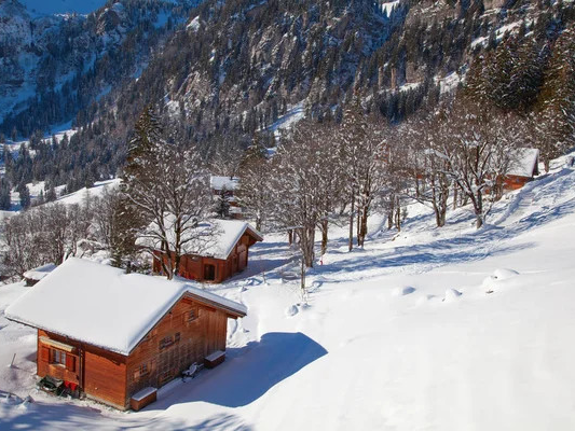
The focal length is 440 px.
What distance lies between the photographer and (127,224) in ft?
107

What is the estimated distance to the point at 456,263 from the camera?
22573mm

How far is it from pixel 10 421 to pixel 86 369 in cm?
370

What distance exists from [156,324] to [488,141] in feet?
79.6

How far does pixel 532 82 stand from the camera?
56.2m

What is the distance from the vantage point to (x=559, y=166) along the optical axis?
45174 millimetres

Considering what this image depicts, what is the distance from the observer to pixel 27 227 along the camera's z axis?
54.1 metres

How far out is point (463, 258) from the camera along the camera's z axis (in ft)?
77.7

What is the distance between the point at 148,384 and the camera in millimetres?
15742

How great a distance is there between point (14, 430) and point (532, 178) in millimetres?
45013

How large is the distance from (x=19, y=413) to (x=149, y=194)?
1475 centimetres

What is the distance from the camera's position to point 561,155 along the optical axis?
49033mm

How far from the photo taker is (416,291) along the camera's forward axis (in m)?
18.1

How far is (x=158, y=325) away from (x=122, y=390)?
235 centimetres

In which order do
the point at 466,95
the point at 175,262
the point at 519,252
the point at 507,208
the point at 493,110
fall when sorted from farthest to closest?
the point at 466,95, the point at 493,110, the point at 507,208, the point at 175,262, the point at 519,252

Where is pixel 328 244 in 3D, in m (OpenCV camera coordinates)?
(3.43, 2.39, 36.85)

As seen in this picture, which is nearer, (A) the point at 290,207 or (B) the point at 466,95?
(A) the point at 290,207

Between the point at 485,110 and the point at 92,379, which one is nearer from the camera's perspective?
the point at 92,379

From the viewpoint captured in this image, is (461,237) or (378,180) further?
(378,180)

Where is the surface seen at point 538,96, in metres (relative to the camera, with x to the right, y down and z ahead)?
(31.27, -14.83, 54.62)

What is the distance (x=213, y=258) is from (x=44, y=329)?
630 inches

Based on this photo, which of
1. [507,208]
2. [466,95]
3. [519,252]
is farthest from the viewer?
[466,95]

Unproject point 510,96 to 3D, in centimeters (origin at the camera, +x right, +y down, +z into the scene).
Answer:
(2805, -1498, 5517)
